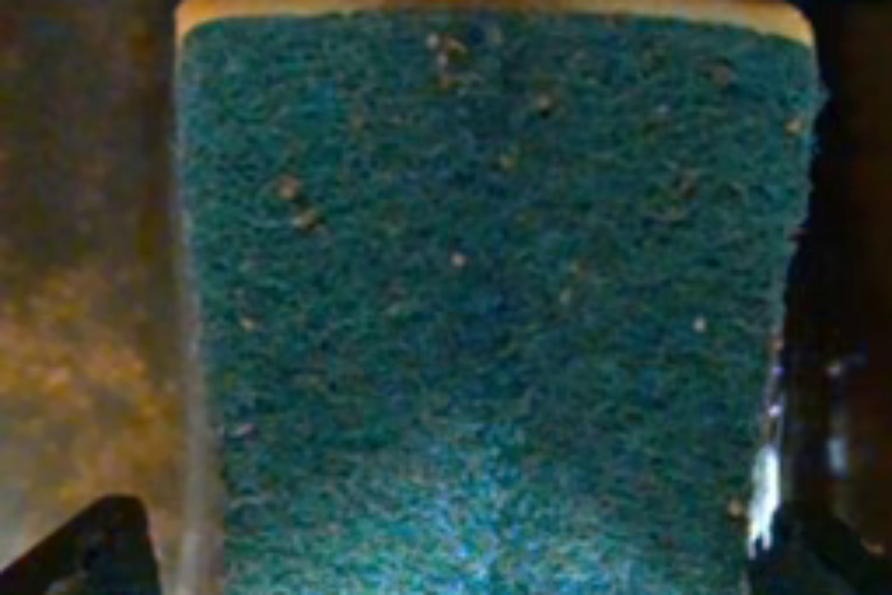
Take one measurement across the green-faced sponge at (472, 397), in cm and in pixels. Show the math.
Actual size ≈ 4.4 cm
Edges: (208, 397), (760, 397)
Apparent size = 760 - 208 = 552 px
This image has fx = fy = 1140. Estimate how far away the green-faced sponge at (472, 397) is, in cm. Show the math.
Depth = focal length * actual size / apparent size = 1140 * 4.4 / 552 = 9.1 cm
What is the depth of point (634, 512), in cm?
9.2
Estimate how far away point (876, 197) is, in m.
0.107
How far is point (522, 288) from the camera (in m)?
0.089
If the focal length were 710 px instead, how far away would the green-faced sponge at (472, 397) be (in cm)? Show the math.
Depth = focal length * actual size / apparent size = 710 * 4.4 / 552 = 5.7 cm
